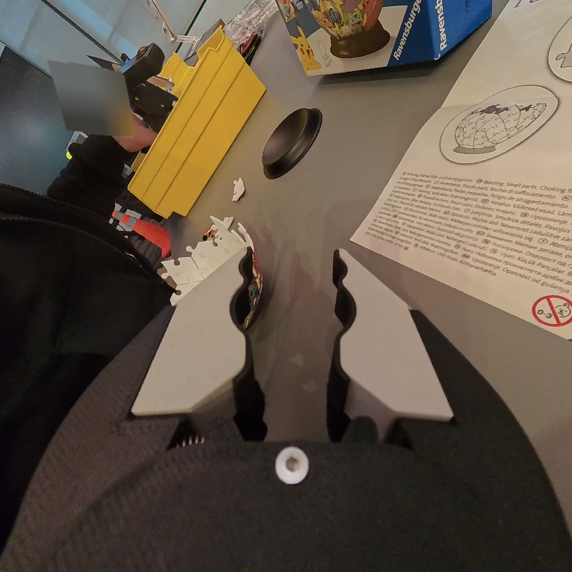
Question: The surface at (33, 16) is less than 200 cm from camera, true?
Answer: No

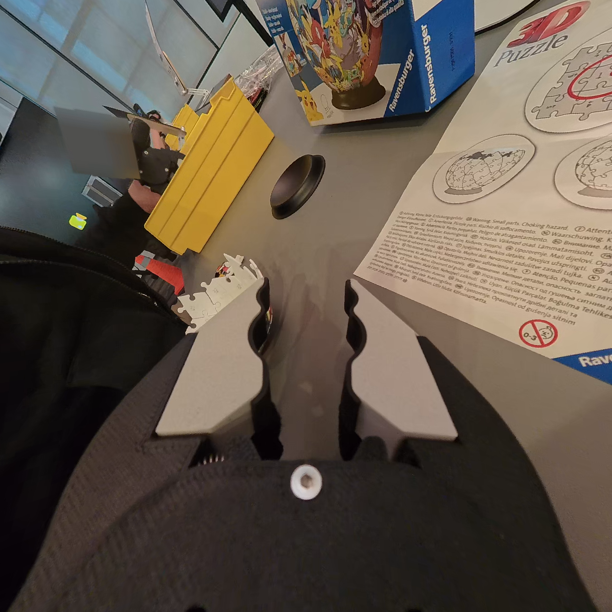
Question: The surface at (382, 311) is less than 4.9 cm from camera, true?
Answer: No

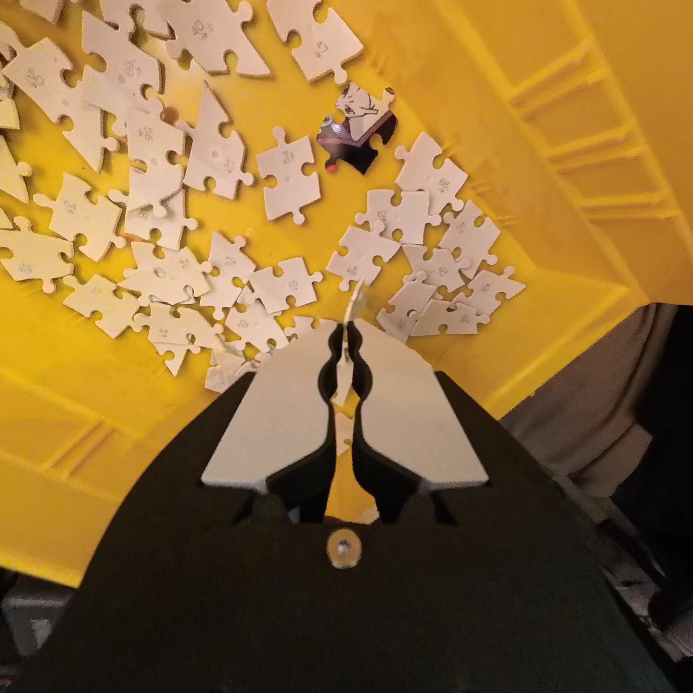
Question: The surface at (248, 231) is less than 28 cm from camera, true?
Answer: Yes

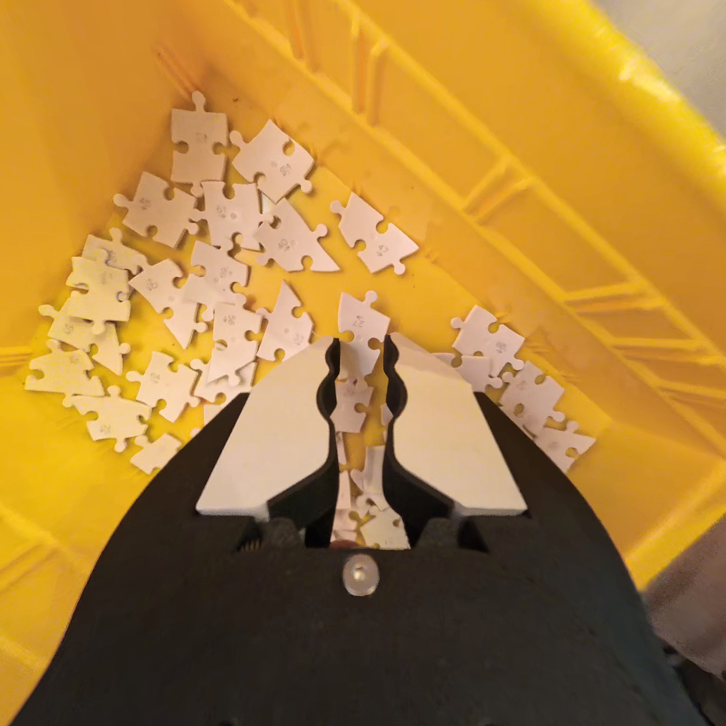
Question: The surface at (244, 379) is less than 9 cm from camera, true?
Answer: No

